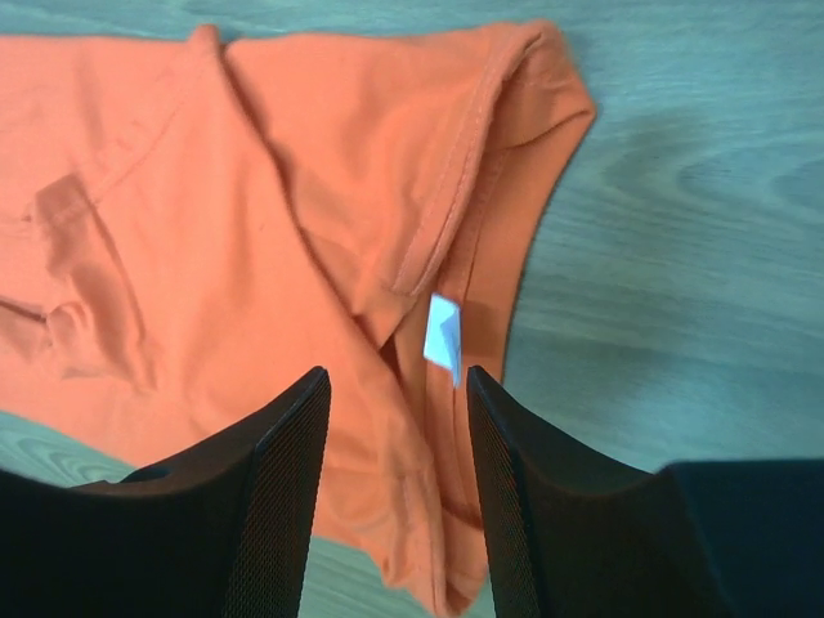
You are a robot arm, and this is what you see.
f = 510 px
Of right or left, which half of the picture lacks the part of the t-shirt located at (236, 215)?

right

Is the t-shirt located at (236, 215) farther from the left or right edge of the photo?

right

